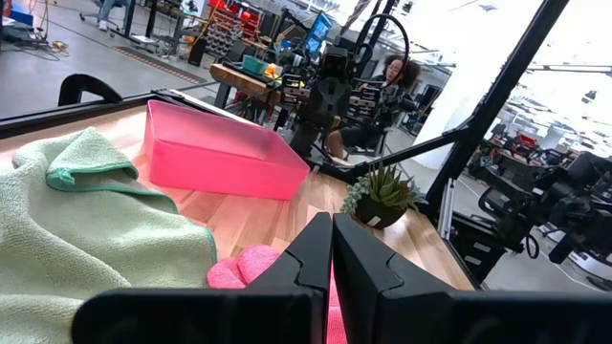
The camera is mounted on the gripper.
Work out how far left or right the towel near (98, 237) is from the claw. Measure in cm. A rough figure will do. Just the number. Use signs: + is right. -> -20
20 cm forward along the gripper axis — would that still leave it short of the towel near (98, 237)? Answer yes or no. -> No
Tool frame: the towel near (98, 237)'s up/down offset from the tool axis? Measure in cm. A rough figure will do. Just the number. Use signs: + is up. -> -9
